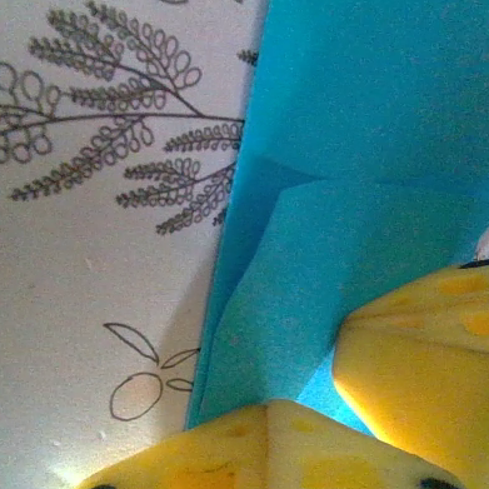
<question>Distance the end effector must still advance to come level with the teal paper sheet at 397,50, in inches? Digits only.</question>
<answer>0.9</answer>
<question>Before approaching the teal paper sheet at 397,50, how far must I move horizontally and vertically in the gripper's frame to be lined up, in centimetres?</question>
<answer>right 2.3 and up 6.6</answer>
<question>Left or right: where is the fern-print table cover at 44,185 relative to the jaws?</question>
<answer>left</answer>
